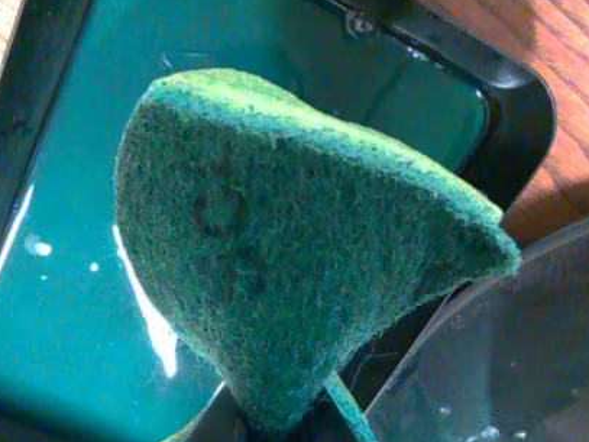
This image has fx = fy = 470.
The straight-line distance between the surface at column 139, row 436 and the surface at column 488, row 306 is 0.197m.
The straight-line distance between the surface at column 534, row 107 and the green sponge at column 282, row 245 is 0.151m.
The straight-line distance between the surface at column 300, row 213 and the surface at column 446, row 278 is 0.027m.
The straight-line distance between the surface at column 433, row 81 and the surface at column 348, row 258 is 0.158m.
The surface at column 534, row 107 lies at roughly 0.182m from the camera.
